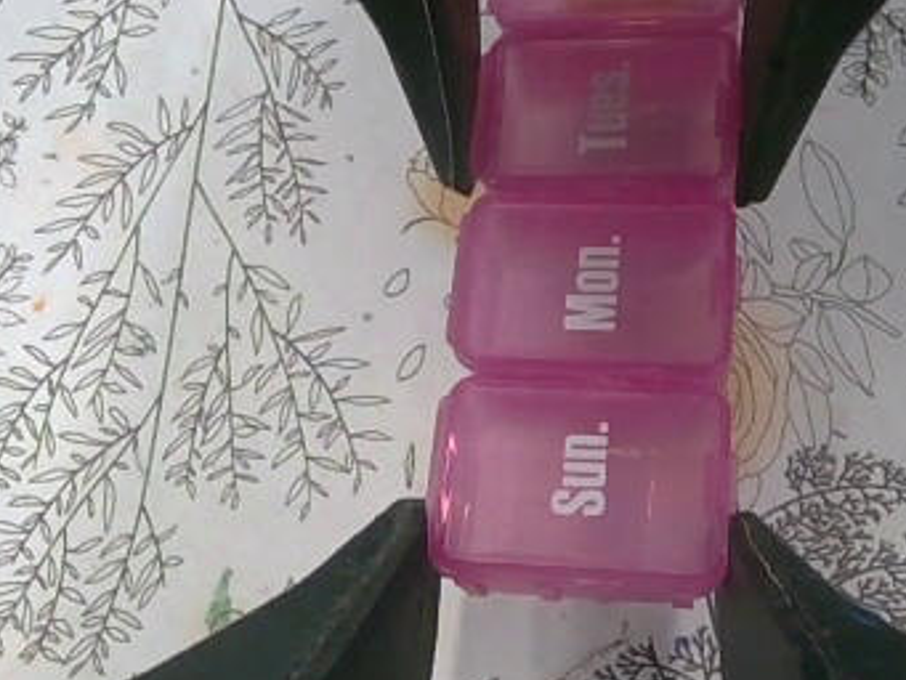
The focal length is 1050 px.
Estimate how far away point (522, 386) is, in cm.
13.8
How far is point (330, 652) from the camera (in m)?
0.09
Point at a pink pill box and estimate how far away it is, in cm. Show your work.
Location: (569, 490)
Endpoints: (432, 481), (731, 502)
Apparent size = √((731 - 432)² + (502 - 481)²) = 300 px
Actual size ≈ 3.9 cm
Distance from the camera = focal length · actual size / apparent size = 1050 · 3.9 / 300 = 13.7 cm
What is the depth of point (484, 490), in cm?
13.5
